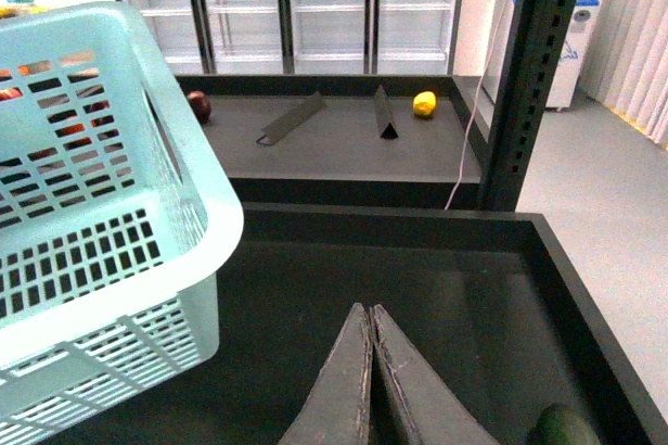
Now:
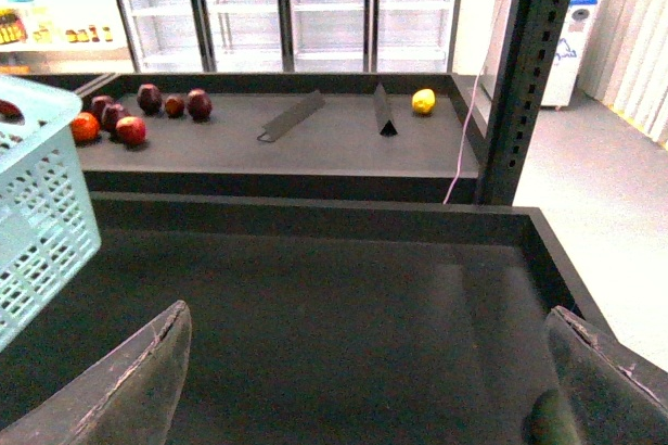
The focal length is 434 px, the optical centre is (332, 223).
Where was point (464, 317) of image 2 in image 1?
[467, 326]
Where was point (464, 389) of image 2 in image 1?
[467, 401]
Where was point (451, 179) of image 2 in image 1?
[453, 184]
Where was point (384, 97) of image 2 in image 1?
[385, 99]
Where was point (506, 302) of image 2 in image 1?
[510, 311]
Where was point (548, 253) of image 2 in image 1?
[552, 261]
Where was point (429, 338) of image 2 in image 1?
[431, 348]
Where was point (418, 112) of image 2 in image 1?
[419, 115]
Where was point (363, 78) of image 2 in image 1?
[364, 80]
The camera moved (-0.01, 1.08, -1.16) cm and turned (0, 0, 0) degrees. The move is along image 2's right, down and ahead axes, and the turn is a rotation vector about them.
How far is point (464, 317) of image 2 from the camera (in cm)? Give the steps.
Match in image 1: (467, 326)
Lens distortion: small
With the camera's turn undone = (467, 326) rotated by (0, 0, 0) degrees = (467, 326)
Disparity in y = 326 - 317 = 9 px, too small to triangulate
Depth by eye ≈ 63.6 cm
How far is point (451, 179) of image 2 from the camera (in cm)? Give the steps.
Match in image 1: (453, 184)
Lens distortion: small
With the camera's turn undone = (453, 184) rotated by (0, 0, 0) degrees = (453, 184)
Disparity in y = 184 - 179 = 5 px, too small to triangulate
Depth by eye ≈ 84.0 cm
